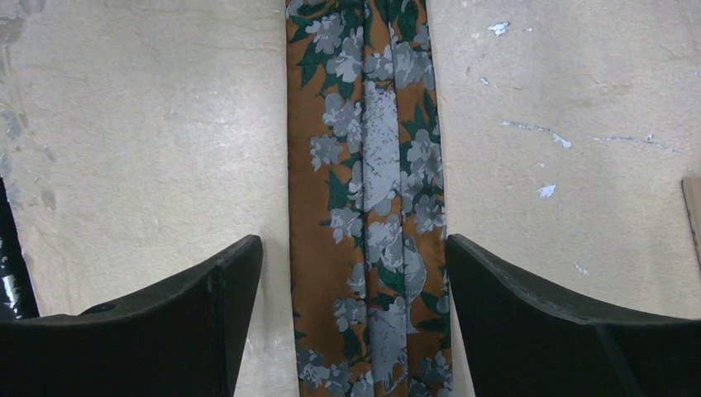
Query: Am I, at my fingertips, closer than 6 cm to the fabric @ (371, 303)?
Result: yep
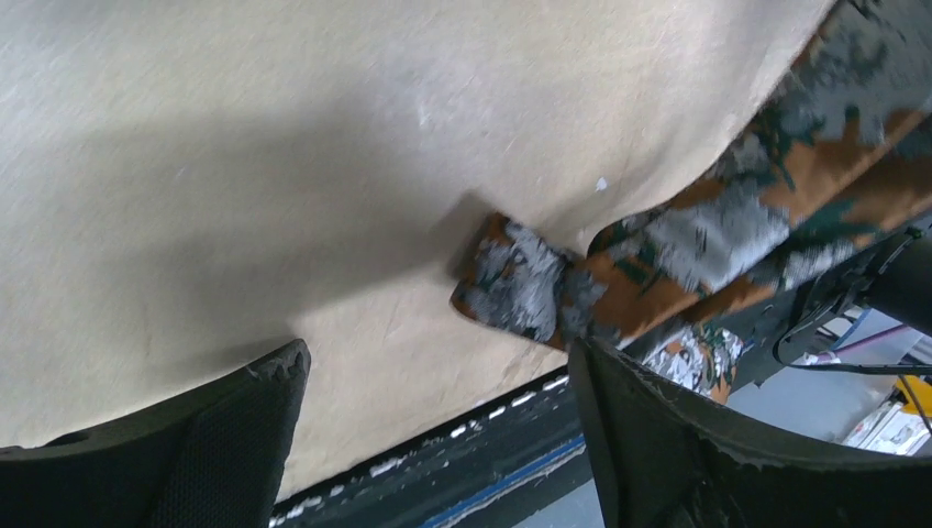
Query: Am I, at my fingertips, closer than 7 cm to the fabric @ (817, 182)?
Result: nope
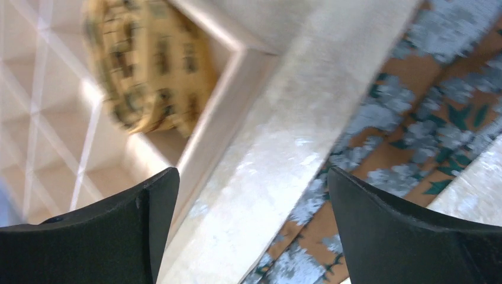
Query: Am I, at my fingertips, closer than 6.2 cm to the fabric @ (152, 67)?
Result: nope
